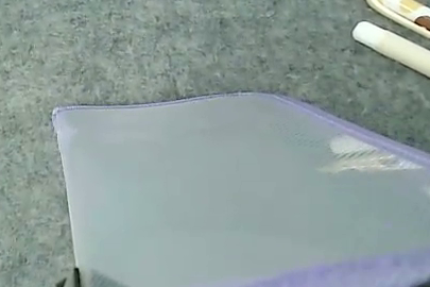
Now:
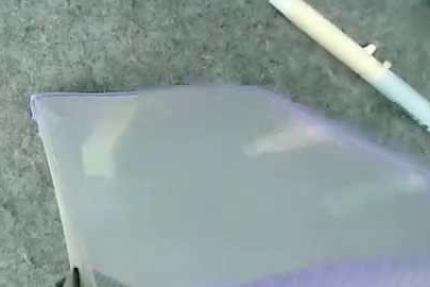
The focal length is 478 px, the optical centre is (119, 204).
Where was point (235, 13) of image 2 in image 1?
[322, 37]
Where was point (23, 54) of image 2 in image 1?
[110, 63]
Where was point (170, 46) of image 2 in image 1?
[255, 64]
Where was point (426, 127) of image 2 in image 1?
out of view
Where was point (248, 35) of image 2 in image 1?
[336, 58]
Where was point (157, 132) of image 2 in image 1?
[244, 135]
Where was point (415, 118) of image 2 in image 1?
out of view
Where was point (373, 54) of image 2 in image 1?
out of view
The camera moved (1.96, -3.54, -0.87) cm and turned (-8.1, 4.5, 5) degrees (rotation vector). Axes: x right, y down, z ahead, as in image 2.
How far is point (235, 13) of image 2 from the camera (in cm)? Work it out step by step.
Match in image 1: (322, 37)
Lens distortion: small
Without the rotation = (322, 37) rotated by (8.1, -4.5, -5) degrees = (272, -53)
Parallax in y = -53 - 13 = -66 px
Pixels from centre = -53 - 204 = -257 px
Depth = (focal length * move down - pixels from centre * move ahead) / parallax = (478 * (-3.54) - (-257) * (-0.87)) / (-66) = (-1692.12 - 223.59) / (-66) = -1915.71 / (-66) = 29.0 cm
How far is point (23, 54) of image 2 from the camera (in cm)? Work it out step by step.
Match in image 1: (110, 63)
Lens distortion: small
Without the rotation = (110, 63) rotated by (8.1, -4.5, -5) degrees = (55, -12)
Parallax in y = -12 - 54 = -66 px
Pixels from centre = -12 - 204 = -216 px
Depth = (focal length * move down - pixels from centre * move ahead) / parallax = (478 * (-3.54) - (-216) * (-0.87)) / (-66) = (-1692.12 - 187.92) / (-66) = -1880.04 / (-66) = 28.5 cm
